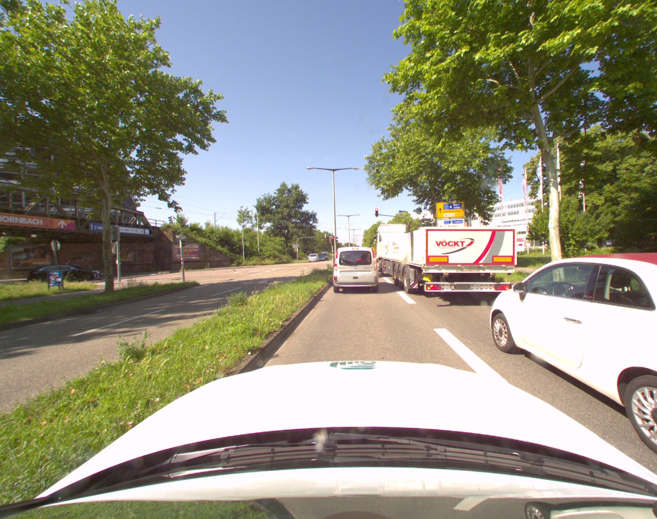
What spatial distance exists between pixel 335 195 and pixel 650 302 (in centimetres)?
2832

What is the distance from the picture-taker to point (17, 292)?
54.7ft

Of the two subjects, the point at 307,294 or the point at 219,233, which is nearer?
the point at 307,294

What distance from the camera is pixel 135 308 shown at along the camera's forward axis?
10.7m

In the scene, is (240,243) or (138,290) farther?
(240,243)

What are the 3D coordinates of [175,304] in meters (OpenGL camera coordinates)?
(-5.42, -1.59, -10.72)

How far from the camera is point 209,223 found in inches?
2143

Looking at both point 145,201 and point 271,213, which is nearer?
point 145,201

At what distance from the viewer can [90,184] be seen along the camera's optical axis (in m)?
15.1

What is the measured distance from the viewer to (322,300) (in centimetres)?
946

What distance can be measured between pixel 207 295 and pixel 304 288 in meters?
5.43

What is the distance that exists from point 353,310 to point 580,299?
17.6 ft

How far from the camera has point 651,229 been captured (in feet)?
37.9

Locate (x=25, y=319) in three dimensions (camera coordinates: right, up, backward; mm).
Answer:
(-8667, -1702, -8993)

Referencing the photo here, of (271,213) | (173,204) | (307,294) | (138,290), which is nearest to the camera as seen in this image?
(307,294)

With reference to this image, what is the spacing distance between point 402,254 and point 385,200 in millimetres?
13113

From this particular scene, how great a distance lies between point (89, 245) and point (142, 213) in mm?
7415

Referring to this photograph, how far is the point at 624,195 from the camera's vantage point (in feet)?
66.4

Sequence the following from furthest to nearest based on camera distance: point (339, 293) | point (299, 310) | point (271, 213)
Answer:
point (271, 213) → point (339, 293) → point (299, 310)

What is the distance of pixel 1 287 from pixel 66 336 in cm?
1979

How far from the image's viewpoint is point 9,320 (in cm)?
884

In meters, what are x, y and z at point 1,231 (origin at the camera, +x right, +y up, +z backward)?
(-32.50, 2.77, -31.20)

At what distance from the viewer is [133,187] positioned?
14.8 metres
